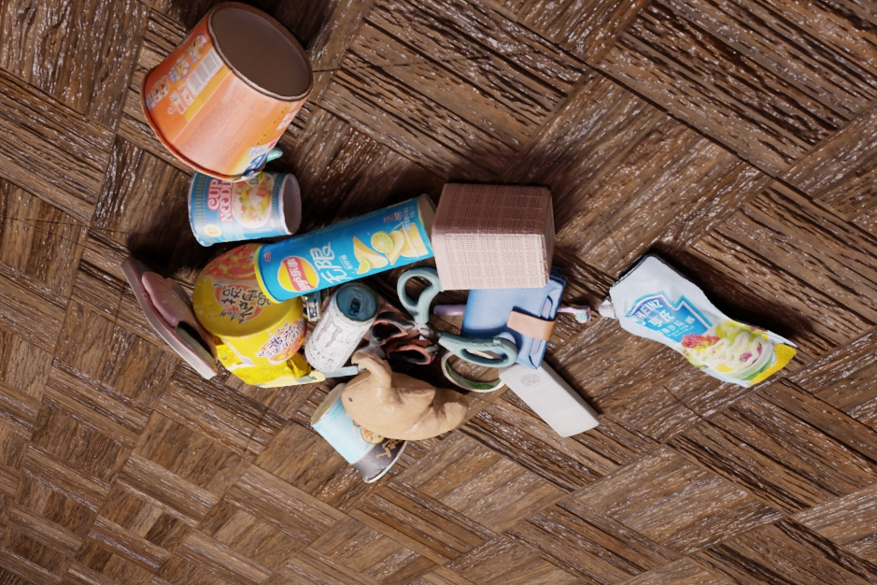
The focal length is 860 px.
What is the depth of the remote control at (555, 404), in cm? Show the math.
Edges: (516, 364), (587, 430)
Physical size across the line of sight ≈ 12.5 cm
Size in pixels = √((587 - 516)² + (430 - 364)²) = 97 px
Depth = focal length × physical size / size in pixels = 860 × 12.5 / 97 = 110.8 cm
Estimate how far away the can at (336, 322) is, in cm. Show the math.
Edges: (366, 285), (316, 370)
Physical size across the line of sight ≈ 12.4 cm
Size in pixels = √((366 - 316)² + (370 - 285)²) = 99 px
Depth = focal length × physical size / size in pixels = 860 × 12.4 / 99 = 107.7 cm
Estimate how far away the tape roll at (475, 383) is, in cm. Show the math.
Edges: (441, 356), (501, 387)
Physical size across the line of sight ≈ 8.8 cm
Size in pixels = √((501 - 441)² + (387 - 356)²) = 68 px
Depth = focal length × physical size / size in pixels = 860 × 8.8 / 68 = 111.3 cm
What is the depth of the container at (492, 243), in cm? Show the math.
Edges: (430, 236), (553, 236)
Physical size across the line of sight ≈ 12.9 cm
Size in pixels = 553 - 430 = 123 px
Depth = focal length × physical size / size in pixels = 860 × 12.9 / 123 = 90.2 cm
